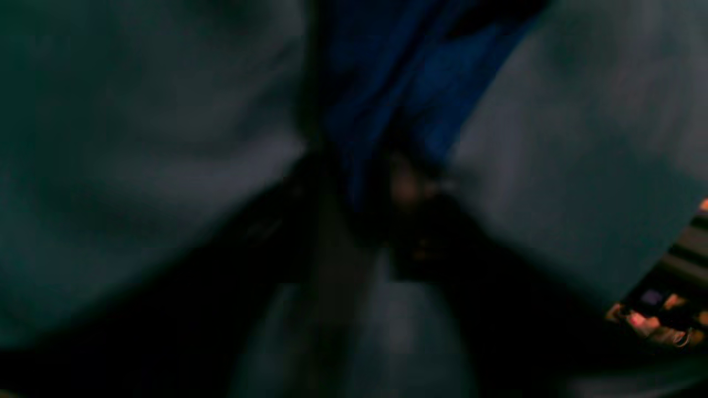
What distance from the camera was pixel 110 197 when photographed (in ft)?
0.36

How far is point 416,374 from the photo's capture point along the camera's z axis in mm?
158

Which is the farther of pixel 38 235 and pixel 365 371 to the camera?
pixel 365 371

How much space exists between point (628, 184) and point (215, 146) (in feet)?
0.65

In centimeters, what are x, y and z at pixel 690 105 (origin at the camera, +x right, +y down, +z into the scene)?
(16.9, -4.9, 15.0)

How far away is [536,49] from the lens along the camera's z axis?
12.9cm

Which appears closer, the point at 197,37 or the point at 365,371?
the point at 197,37

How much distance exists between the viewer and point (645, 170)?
0.15 m

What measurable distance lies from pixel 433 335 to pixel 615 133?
0.14 meters

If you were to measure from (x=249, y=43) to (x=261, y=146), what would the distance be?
36mm

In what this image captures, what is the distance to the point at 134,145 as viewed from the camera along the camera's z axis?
10.7 cm

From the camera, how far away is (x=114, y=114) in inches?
4.09

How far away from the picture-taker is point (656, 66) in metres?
0.14

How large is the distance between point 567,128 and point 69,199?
0.684ft

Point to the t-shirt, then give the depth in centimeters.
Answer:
(398,67), 10.7 centimeters

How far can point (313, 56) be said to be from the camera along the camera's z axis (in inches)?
4.33

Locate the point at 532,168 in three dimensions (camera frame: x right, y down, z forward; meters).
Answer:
(0.082, -0.016, 0.143)
